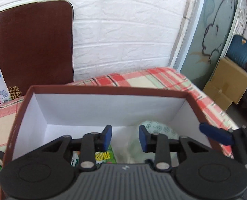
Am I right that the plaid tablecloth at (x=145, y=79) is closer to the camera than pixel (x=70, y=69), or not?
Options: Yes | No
No
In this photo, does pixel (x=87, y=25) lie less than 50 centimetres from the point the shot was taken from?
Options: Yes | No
Yes
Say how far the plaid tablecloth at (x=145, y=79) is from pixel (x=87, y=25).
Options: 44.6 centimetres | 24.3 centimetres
24.3 centimetres
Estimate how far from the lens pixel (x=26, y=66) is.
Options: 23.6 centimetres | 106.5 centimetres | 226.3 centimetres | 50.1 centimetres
23.6 centimetres
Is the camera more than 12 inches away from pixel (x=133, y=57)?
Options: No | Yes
Yes
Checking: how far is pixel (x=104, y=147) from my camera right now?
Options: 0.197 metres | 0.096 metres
0.096 metres
